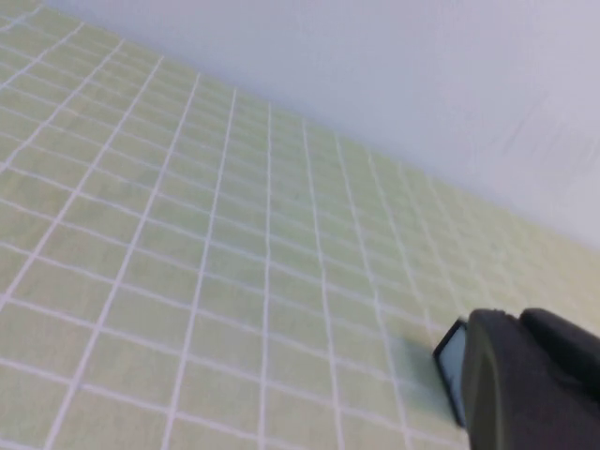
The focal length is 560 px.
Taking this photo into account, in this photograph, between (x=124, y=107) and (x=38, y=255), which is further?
(x=124, y=107)

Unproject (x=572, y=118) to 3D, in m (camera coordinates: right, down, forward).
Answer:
(0.378, -0.157, 0.784)

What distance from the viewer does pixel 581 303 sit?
67.6cm

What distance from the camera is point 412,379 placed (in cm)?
40.0

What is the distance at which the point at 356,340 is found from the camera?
405 millimetres

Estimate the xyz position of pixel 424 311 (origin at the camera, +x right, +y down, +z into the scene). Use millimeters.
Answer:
(109, 68, 487)

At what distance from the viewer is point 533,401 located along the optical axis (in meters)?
0.07

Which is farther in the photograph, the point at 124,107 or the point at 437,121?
the point at 437,121

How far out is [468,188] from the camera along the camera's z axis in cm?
83.5

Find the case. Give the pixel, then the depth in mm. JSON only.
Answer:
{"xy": [450, 361], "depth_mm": 411}

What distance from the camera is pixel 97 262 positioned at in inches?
13.51

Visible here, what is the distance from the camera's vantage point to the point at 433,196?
75.1 centimetres

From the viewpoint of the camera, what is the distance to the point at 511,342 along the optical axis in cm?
9.3

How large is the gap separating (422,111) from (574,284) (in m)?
0.30

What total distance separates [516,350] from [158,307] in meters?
0.27

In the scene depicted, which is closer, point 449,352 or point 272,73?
point 449,352

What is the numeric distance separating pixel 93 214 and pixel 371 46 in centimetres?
46.6

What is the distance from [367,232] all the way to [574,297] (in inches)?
11.64
